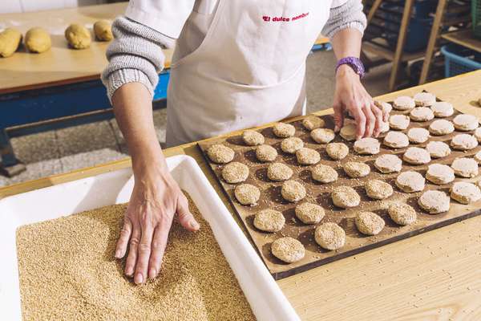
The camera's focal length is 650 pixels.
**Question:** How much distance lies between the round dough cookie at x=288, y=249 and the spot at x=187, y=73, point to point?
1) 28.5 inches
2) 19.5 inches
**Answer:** 2) 19.5 inches

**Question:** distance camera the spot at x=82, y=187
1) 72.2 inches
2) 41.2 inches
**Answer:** 2) 41.2 inches

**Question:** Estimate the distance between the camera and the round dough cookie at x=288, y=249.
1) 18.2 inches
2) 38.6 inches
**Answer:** 2) 38.6 inches

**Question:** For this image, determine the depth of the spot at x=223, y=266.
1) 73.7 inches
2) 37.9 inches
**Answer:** 2) 37.9 inches

